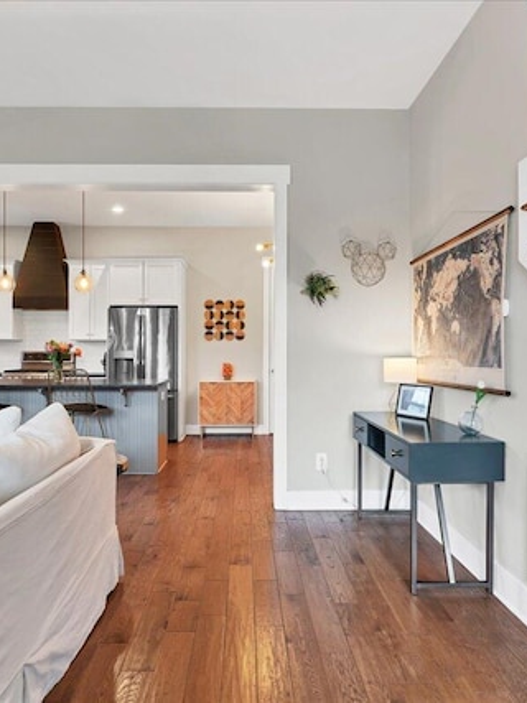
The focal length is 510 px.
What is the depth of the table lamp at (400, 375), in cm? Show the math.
Opposite edges: (392, 355), (393, 408)
Real size ~ 36.1 cm
Size in the image = sqrt((393 - 392)**2 + (408 - 355)**2) = 53 px
Depth = focal length * real size / size in the image = 510 * 36.1 / 53 = 347.4 cm
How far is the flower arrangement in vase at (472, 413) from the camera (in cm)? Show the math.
Opposite edges: (479, 381), (471, 435)
Real size ~ 28.1 cm
Size in the image = sqrt((479 - 471)**2 + (435 - 381)**2) = 55 px
Depth = focal length * real size / size in the image = 510 * 28.1 / 55 = 260.6 cm
